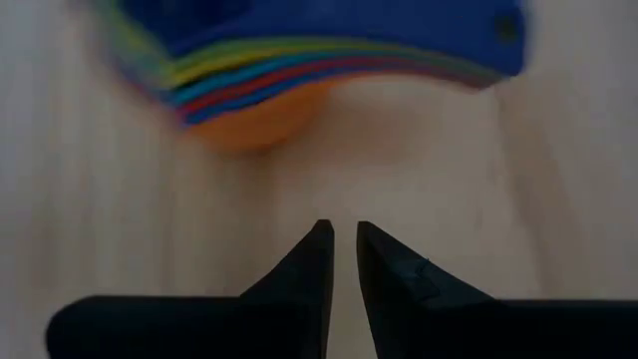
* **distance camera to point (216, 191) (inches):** 6.0
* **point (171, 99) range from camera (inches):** 4.0
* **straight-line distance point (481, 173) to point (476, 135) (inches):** 0.7
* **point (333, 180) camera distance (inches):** 6.0
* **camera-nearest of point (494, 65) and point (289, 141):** point (494, 65)
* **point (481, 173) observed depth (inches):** 6.0
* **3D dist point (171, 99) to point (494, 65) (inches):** 3.9
